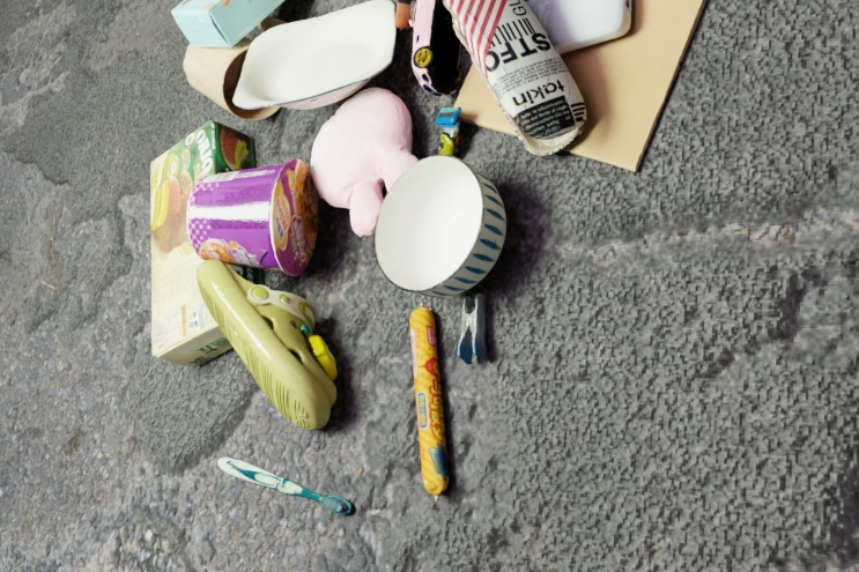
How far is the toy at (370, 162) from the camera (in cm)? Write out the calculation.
Edge pixels: (399, 96), (331, 205)
Actual size across the line of sight ≈ 11.9 cm
Size in the image = √((399 - 331)² + (205 - 96)²) = 128 px
Focal length ≈ 1060 px
Distance = focal length × actual size / size in the image = 1060 × 11.9 / 128 = 98.5 cm
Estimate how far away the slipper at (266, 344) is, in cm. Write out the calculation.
Edge pixels: (207, 260), (324, 427)
Actual size across the line of sight ≈ 18.6 cm
Size in the image = √((324 - 207)² + (427 - 260)²) = 204 px
Distance = focal length × actual size / size in the image = 1060 × 18.6 / 204 = 96.6 cm
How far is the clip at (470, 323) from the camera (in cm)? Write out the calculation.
Edge pixels: (470, 294), (473, 363)
Actual size across the line of sight ≈ 5.6 cm
Size in the image = √((473 - 470)² + (363 - 294)²) = 69 px
Distance = focal length × actual size / size in the image = 1060 × 5.6 / 69 = 86.0 cm
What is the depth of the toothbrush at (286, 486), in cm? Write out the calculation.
Edge pixels: (218, 461), (354, 511)
Actual size across the line of sight ≈ 13.2 cm
Size in the image = √((354 - 218)² + (511 - 461)²) = 145 px
Distance = focal length × actual size / size in the image = 1060 × 13.2 / 145 = 96.5 cm
